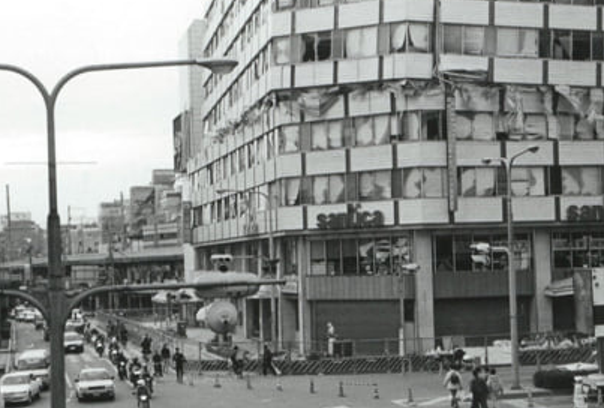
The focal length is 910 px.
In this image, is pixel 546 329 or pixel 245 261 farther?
pixel 245 261

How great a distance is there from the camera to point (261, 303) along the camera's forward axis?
70.5 metres

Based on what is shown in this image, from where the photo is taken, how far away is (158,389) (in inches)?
1711

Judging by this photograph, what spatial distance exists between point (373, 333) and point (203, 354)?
1069 centimetres

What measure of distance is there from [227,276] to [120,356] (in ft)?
119

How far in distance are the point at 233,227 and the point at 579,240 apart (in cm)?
2692

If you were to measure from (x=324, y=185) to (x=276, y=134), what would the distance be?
16.2ft

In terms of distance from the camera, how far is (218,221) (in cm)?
7796

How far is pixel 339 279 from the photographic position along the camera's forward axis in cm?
5613

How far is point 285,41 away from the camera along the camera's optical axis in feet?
187

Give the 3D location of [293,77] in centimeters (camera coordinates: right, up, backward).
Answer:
(-55, 781, -5676)

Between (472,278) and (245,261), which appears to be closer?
(472,278)

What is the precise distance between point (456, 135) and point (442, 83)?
3.21m

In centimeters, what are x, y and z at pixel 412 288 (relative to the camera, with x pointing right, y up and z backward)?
(665, -508, -5453)

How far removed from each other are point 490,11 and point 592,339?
67.4 ft

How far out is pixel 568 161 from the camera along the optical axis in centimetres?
5580

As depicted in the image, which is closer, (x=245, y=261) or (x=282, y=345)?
(x=282, y=345)

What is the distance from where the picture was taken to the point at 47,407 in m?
39.2

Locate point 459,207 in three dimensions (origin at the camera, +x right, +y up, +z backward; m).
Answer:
(9.39, -0.23, -54.31)

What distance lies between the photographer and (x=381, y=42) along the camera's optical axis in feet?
179

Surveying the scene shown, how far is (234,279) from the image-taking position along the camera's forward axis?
46.3 feet
